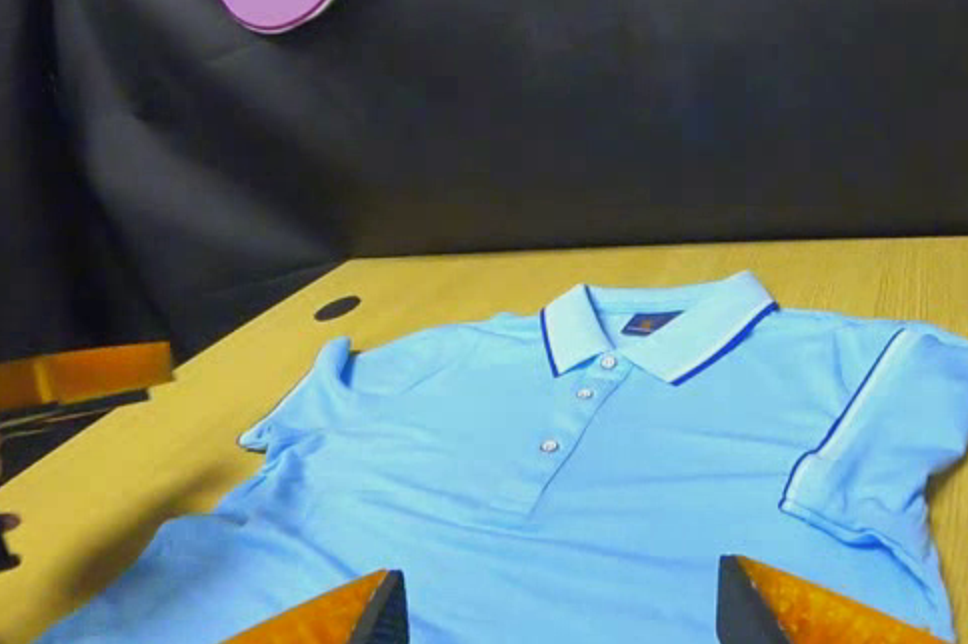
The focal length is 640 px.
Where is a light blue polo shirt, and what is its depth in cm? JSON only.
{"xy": [541, 457], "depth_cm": 34.7}
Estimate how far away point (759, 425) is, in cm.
32.7
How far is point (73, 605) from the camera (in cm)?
27.8
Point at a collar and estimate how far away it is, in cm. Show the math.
Position in the image: (719, 307)
Opposite edges: (545, 340), (755, 323)
Span in the image = √((755 − 545)² + (340 − 323)²) = 211 px
Real span ≈ 15.0 cm
Distance from the camera = focal length × real span / span in the image = 640 × 15.0 / 211 = 45.5 cm
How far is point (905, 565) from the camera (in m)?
0.206
